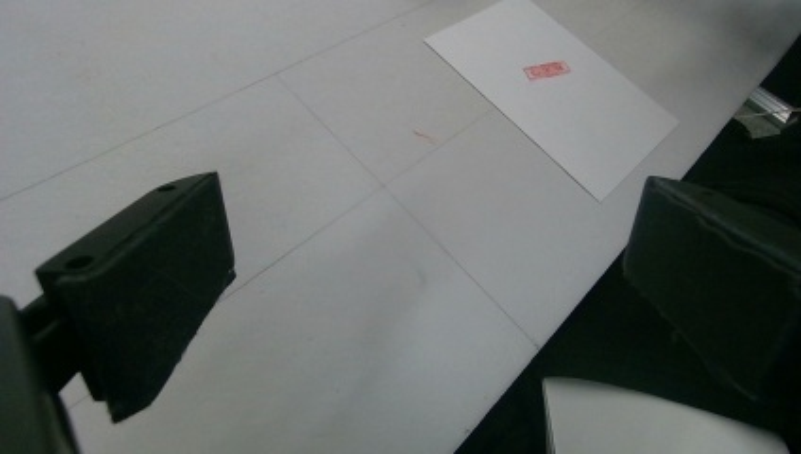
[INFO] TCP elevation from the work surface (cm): 8
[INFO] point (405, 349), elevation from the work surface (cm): 0
